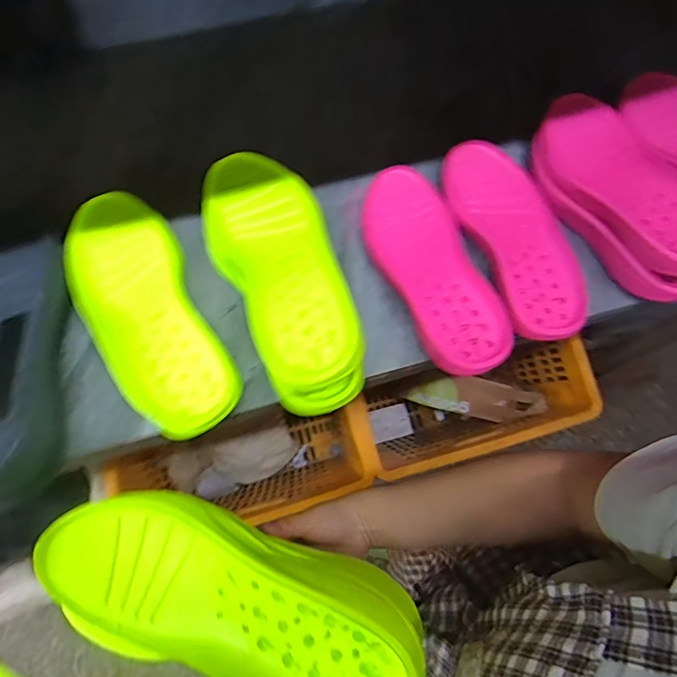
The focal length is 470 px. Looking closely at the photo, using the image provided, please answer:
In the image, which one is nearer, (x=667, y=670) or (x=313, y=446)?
(x=667, y=670)

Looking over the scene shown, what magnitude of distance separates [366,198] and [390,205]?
0.028 m

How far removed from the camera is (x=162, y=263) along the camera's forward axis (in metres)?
0.490

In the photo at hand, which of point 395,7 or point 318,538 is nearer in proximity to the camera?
point 318,538

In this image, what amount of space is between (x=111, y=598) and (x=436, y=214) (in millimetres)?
457

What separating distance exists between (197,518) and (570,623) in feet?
0.764

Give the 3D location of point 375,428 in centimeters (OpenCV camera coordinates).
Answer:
(10.0, 24.3, 127.3)

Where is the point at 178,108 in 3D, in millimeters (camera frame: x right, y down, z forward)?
(-203, -291, 596)

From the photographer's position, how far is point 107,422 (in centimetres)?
46.9

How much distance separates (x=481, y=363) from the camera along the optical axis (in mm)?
439

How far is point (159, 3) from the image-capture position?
0.653 meters

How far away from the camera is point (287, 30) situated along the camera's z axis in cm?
59.4

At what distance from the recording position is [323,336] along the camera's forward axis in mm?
401

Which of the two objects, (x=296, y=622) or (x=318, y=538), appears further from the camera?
(x=318, y=538)

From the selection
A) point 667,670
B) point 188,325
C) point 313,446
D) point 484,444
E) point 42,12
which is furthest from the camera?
point 313,446

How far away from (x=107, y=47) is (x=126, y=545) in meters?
0.614

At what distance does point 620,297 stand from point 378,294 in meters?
0.262

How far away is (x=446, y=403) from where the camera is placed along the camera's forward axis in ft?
3.828

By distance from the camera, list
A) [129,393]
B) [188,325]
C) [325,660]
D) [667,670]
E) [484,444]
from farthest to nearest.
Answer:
[484,444]
[188,325]
[129,393]
[325,660]
[667,670]

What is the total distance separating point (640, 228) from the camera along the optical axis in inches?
17.83

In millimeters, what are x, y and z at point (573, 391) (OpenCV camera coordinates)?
(475, 107, 951)

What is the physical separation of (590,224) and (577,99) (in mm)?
142

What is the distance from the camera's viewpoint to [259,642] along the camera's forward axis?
31.7cm
